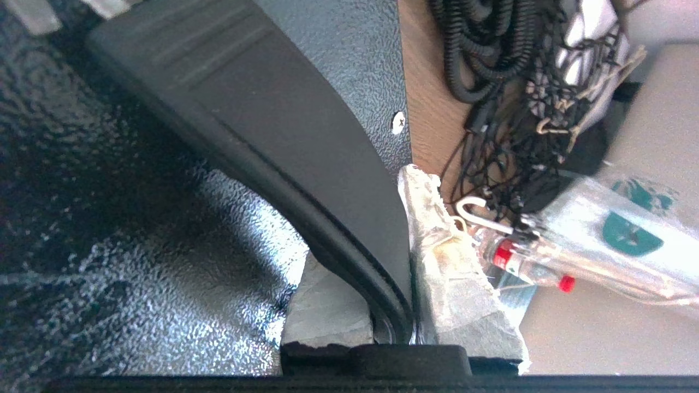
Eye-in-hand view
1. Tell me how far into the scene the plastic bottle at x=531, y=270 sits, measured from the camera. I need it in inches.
29 in
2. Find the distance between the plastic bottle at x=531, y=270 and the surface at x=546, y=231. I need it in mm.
145 mm
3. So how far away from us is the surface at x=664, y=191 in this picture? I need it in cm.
66 cm
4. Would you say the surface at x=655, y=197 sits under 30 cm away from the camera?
no
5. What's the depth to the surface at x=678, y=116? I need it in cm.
72 cm
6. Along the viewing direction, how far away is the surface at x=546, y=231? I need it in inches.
24 in
